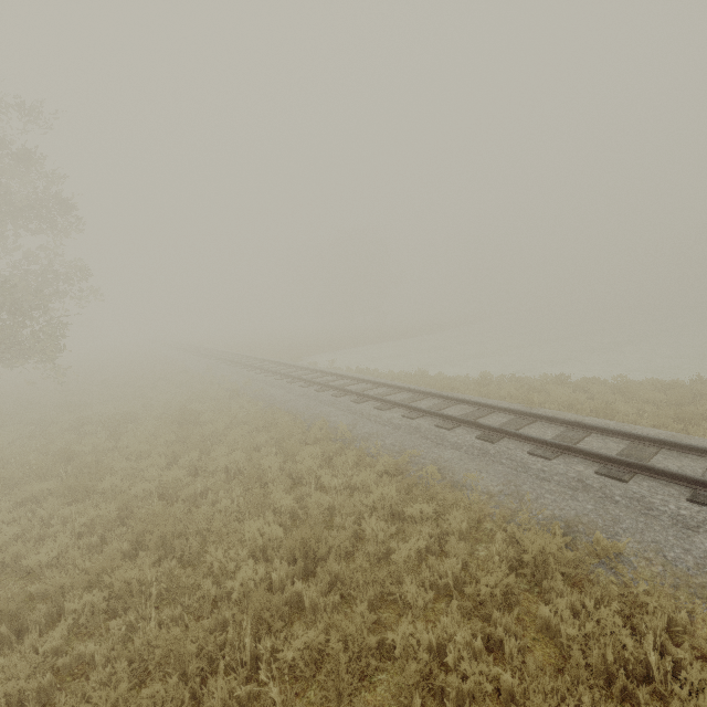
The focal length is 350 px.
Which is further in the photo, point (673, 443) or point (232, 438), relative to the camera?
point (232, 438)

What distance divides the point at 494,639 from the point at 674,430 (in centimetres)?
793

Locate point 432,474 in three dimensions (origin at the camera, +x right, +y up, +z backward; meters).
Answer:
(1.58, -2.43, -7.09)

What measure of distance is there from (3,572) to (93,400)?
41.8 feet

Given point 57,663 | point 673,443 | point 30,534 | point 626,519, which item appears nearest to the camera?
point 57,663

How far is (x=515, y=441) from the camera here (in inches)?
314

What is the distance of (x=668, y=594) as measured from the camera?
4223mm

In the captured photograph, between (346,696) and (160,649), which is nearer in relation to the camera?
(346,696)

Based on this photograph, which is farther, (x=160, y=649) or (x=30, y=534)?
(x=30, y=534)

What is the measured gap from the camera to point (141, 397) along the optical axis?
16.1m

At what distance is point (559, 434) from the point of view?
317 inches

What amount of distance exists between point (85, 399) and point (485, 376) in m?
18.5

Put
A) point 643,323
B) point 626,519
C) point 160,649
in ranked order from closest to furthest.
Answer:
point 160,649 → point 626,519 → point 643,323

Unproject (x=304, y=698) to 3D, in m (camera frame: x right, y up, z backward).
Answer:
(-0.50, -3.53, -3.62)

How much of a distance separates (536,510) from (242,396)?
12.4 m

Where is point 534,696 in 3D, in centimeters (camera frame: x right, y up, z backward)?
(152, -288, -297)

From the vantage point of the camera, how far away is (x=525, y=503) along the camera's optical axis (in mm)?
5980

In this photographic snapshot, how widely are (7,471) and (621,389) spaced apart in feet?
57.1

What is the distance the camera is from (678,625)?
3.95 meters

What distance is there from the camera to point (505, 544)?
5.08 meters

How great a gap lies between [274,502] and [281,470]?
1.66 meters

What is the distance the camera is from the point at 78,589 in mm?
4711
